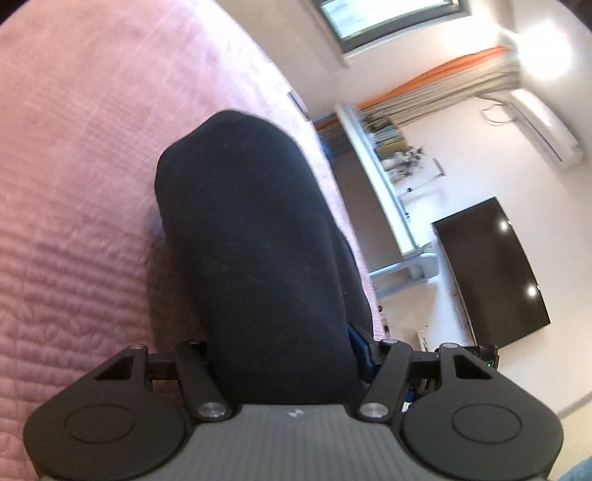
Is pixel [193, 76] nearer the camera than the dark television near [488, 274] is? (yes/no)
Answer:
Yes
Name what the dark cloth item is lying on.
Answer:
The pink bedspread
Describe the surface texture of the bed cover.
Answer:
It has a quilted, ridged texture.
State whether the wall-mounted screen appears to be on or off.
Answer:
The screen is dark and appears to be off.
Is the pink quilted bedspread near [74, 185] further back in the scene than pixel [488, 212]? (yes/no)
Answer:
No
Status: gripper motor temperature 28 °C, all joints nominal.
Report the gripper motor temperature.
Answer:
28 °C
